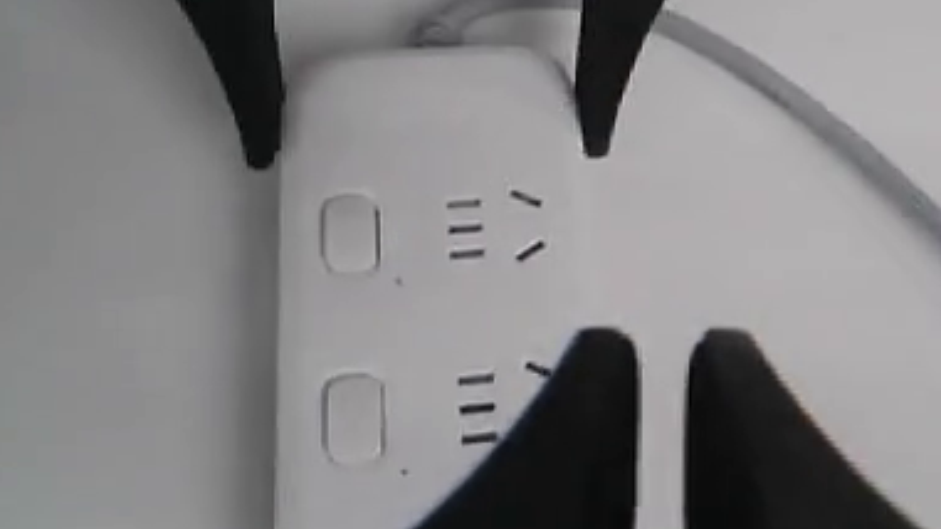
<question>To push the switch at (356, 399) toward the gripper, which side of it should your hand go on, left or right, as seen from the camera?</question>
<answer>left</answer>
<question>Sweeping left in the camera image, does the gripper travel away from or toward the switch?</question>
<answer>toward</answer>
